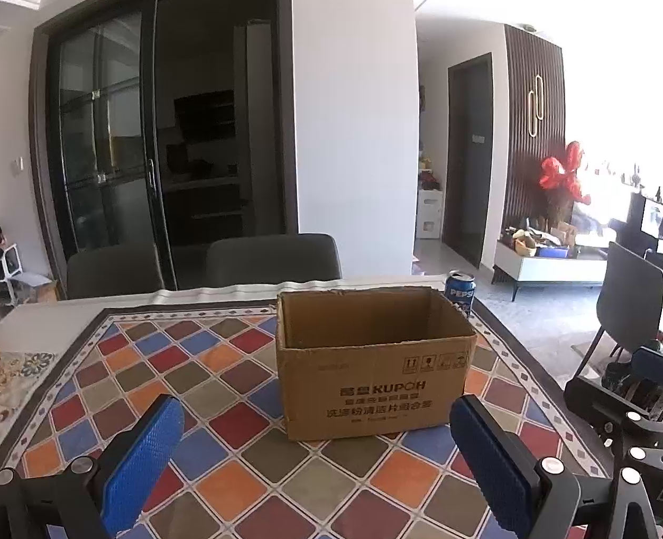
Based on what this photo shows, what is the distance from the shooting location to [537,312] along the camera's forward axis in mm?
2105

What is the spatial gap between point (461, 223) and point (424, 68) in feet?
6.826

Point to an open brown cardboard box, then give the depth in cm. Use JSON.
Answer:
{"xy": [374, 374], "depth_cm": 33.6}

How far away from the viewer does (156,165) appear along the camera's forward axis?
1.441 metres

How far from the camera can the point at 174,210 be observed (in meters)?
2.049

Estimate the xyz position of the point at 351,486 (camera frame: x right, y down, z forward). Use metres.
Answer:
(0.026, 0.246, 0.312)

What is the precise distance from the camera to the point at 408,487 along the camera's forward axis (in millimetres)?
305

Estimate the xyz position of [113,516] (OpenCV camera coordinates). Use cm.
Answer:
(-5.4, 5.9, 4.9)

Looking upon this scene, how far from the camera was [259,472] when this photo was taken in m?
0.326

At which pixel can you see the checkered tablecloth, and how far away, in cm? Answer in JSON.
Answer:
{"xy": [268, 501], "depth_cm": 28.9}

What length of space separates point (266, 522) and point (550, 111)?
10.080 feet

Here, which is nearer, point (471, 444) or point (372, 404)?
point (471, 444)

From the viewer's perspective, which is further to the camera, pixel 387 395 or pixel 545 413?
pixel 545 413

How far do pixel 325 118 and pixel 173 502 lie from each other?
57.84 inches

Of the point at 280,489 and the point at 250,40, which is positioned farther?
the point at 250,40

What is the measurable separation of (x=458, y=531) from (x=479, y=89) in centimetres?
337.0

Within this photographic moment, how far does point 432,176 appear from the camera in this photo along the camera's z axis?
3.695 meters

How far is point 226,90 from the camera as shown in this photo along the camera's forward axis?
160.8cm

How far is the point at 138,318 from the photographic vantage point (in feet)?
2.202
